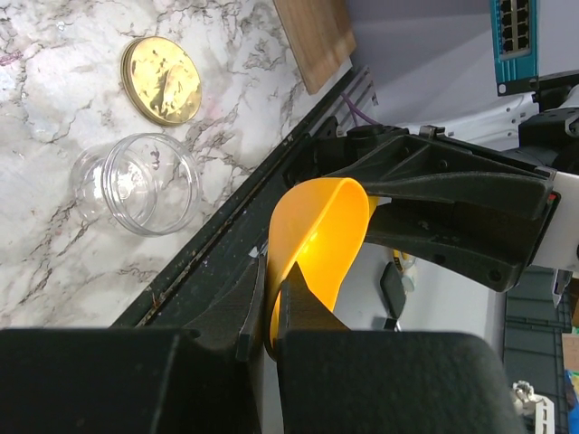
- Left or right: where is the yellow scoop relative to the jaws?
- Right
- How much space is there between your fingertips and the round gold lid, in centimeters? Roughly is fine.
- 27 cm
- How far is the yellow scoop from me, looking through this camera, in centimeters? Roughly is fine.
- 15 cm
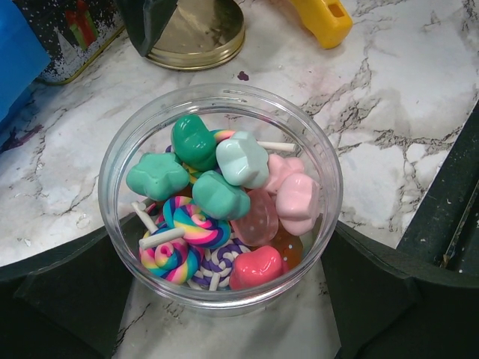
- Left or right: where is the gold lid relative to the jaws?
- Left
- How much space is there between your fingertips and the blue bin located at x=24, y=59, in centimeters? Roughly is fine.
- 14 cm
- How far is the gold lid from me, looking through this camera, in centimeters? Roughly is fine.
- 20 cm
